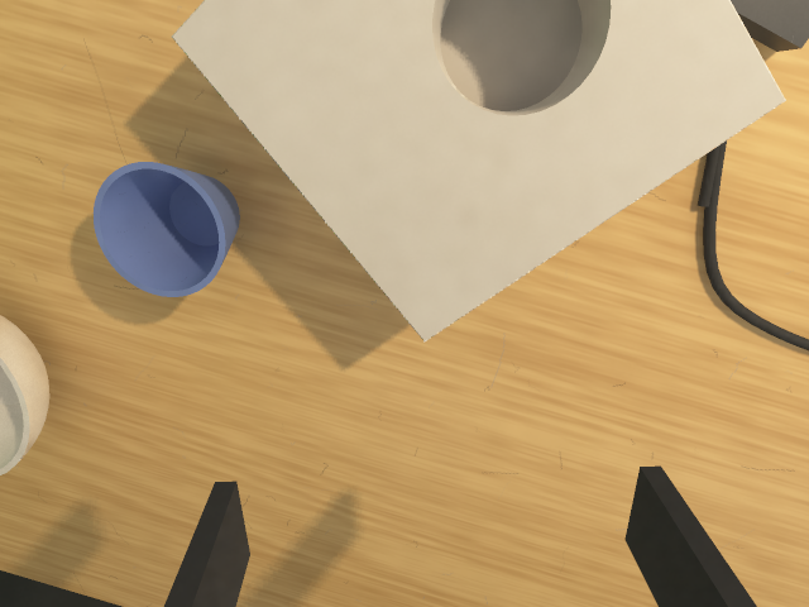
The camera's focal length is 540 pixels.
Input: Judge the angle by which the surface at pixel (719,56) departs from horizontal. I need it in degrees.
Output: 0 deg
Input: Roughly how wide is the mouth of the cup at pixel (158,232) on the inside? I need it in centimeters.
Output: 4.8 cm
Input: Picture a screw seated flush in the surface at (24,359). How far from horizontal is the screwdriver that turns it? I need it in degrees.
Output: 18 deg
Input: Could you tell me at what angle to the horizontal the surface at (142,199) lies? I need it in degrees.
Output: 75 deg
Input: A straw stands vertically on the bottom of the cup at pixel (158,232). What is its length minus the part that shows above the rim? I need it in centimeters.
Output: 3.5 cm
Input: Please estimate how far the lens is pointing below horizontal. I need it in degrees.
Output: 68 deg
